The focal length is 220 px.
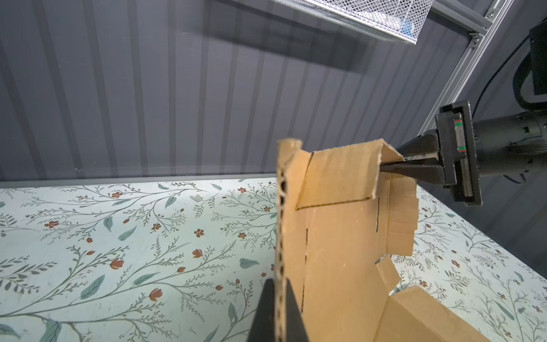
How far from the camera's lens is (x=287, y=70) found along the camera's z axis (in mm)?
482

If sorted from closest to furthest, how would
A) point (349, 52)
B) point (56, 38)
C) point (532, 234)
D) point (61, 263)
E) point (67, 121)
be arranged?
point (61, 263), point (56, 38), point (67, 121), point (349, 52), point (532, 234)

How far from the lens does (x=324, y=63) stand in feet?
1.659

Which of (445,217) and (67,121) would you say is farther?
(445,217)

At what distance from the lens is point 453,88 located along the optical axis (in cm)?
68.2

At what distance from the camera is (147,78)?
15.62 inches

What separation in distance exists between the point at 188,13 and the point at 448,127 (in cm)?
41.4

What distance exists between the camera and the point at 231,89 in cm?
46.1

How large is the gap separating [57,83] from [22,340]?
1.107 feet

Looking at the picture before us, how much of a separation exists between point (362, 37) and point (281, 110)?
0.247 m

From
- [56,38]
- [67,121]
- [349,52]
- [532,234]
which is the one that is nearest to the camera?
[56,38]

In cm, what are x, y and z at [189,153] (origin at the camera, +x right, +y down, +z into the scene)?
(-19.5, -3.8, 50.5)

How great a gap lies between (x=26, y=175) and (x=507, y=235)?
1.138 meters

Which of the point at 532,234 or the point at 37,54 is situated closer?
the point at 37,54

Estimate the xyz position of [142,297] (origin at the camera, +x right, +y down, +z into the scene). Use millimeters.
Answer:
(-167, 150, 281)

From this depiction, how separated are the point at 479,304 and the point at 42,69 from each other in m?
0.818

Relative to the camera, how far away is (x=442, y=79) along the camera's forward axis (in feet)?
2.218

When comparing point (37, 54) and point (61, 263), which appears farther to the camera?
point (37, 54)

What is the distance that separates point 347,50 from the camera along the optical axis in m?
0.507

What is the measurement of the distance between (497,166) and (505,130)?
1.28 inches

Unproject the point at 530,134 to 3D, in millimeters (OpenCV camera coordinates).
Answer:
(236, -31, 196)

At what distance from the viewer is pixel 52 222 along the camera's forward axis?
13.18 inches

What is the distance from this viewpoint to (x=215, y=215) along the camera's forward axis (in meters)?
0.420
